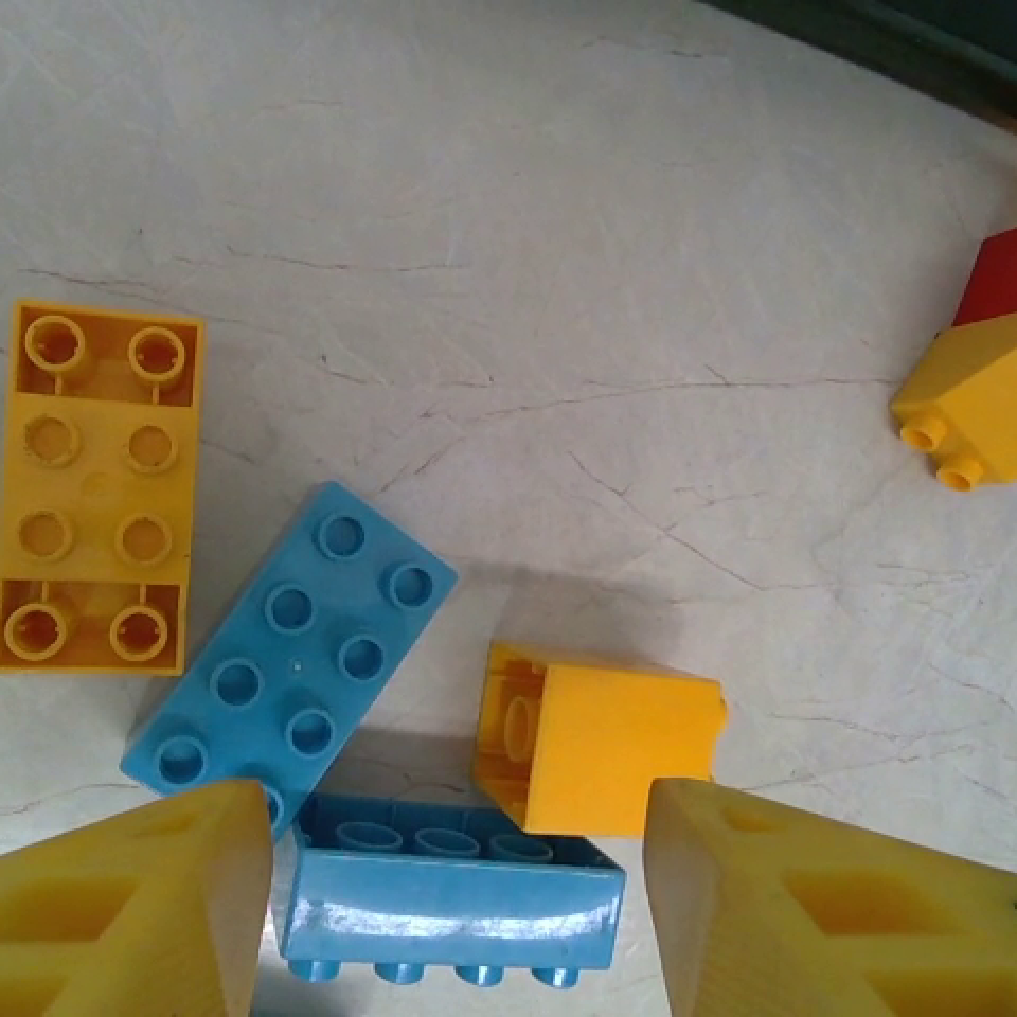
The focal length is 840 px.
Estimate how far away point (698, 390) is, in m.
0.200
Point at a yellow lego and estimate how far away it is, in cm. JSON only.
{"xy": [1013, 393], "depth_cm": 19.6}
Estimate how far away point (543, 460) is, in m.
0.188
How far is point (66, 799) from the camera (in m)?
0.158
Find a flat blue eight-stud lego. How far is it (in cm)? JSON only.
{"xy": [293, 636], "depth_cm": 15.2}
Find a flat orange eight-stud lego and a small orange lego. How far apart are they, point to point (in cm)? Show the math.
Flat orange eight-stud lego: pixel (98, 488), depth ≈ 14.2 cm
Small orange lego: pixel (600, 738), depth ≈ 15.7 cm
Difference across the image ≈ 10.0 cm
Depth difference = 15.7 - 14.2 = 1.5 cm
Straight-line distance = sqrt(difference across the image^2 + depth difference^2) = sqrt(10.0^2 + 1.5^2) = 10.1 cm
